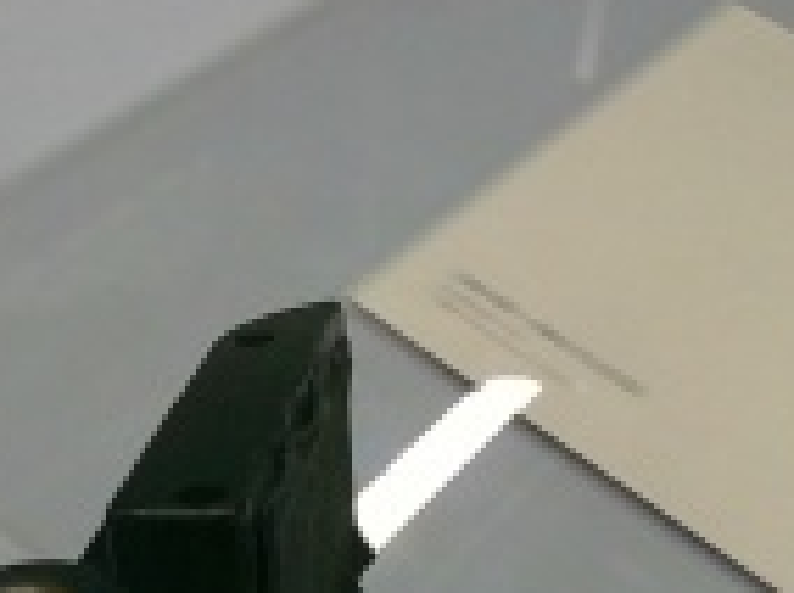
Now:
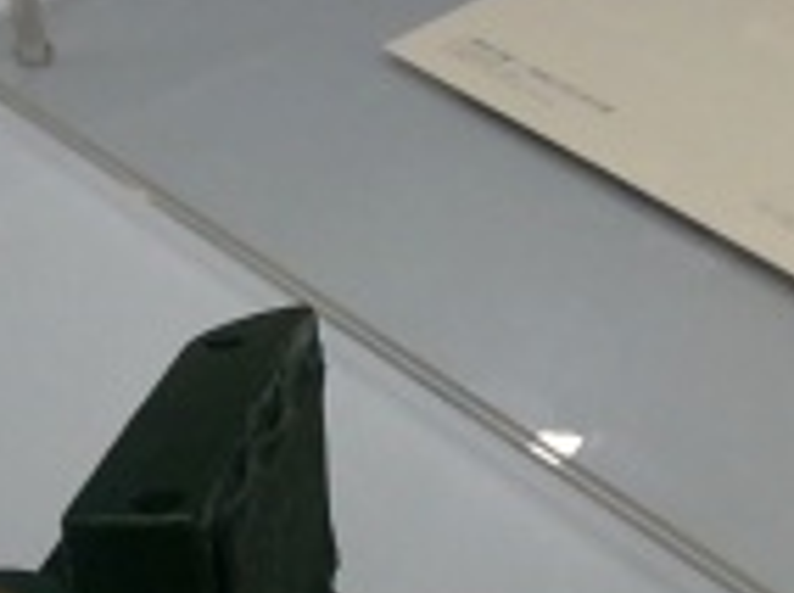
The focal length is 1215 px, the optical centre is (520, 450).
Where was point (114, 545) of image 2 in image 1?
on the gripper
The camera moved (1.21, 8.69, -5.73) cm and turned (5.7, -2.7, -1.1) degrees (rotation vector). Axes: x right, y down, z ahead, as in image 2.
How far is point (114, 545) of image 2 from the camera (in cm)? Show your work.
Match in image 1: it moves with the camera, so can't triangulate
Estimated depth ≈ 7.6 cm
